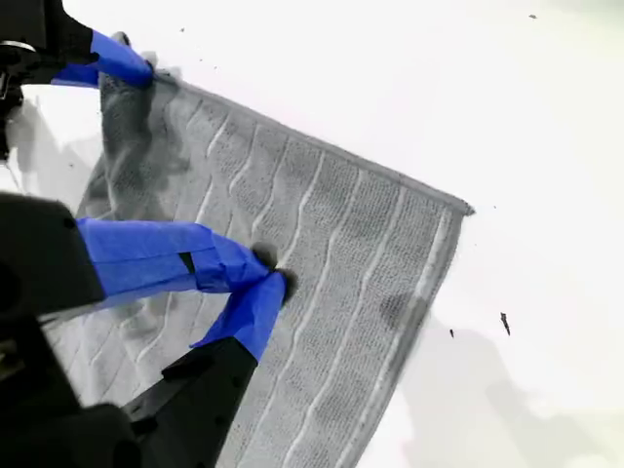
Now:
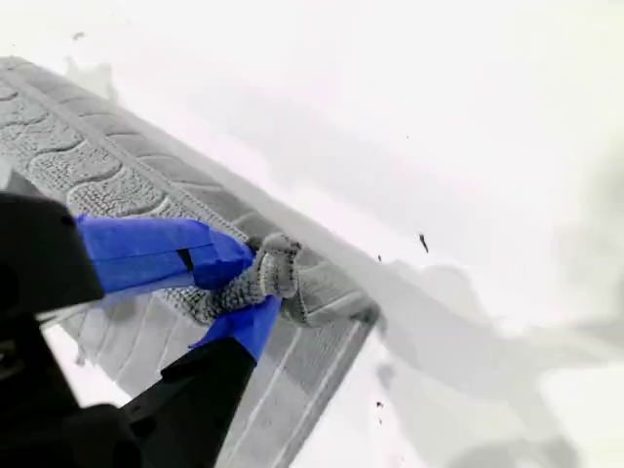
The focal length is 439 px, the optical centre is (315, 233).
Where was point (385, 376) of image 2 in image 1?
out of view
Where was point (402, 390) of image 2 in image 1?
out of view
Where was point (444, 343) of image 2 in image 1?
out of view
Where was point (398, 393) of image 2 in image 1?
out of view
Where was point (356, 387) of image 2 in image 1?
out of view
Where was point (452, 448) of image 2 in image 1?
out of view
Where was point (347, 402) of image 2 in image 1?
out of view
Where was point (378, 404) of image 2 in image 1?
out of view
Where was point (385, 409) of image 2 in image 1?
out of view
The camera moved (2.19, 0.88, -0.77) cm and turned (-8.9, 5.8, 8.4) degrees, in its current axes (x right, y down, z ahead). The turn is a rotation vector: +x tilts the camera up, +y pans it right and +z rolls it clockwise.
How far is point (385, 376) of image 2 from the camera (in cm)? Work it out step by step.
Match in image 1: out of view, so can't triangulate
Estimated depth ≈ 19.9 cm
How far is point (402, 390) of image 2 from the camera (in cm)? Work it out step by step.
Match in image 1: out of view, so can't triangulate
Estimated depth ≈ 19.7 cm
